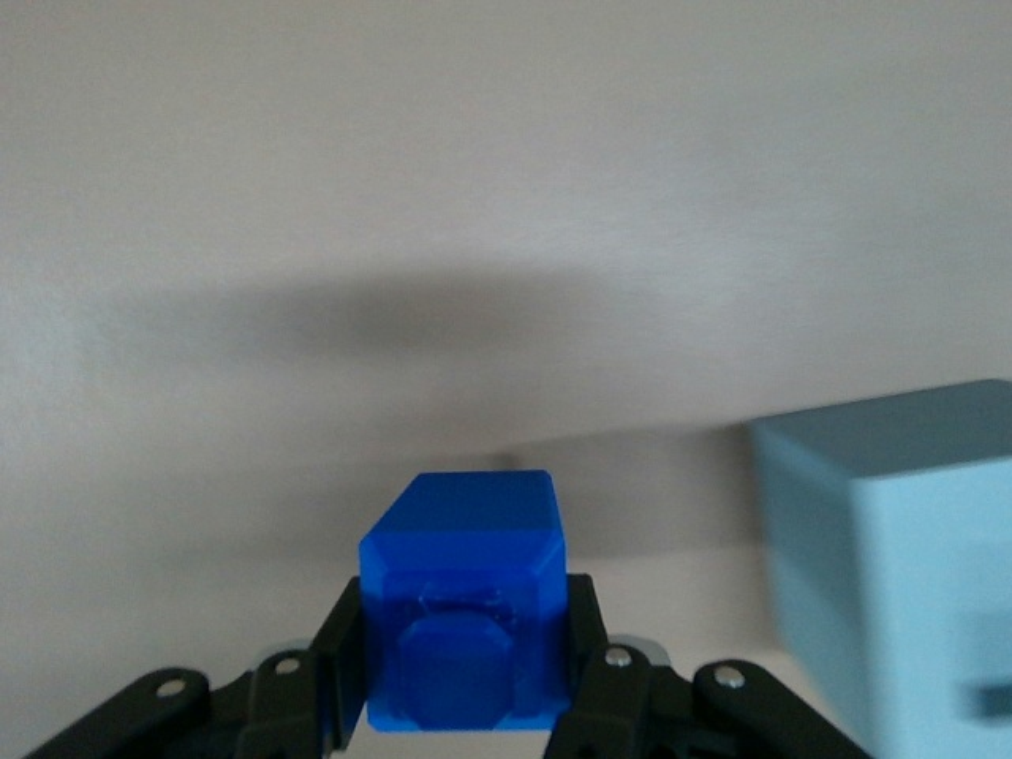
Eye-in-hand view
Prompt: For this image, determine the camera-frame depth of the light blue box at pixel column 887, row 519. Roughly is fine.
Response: The light blue box at pixel column 887, row 519 sits about 16 cm away.

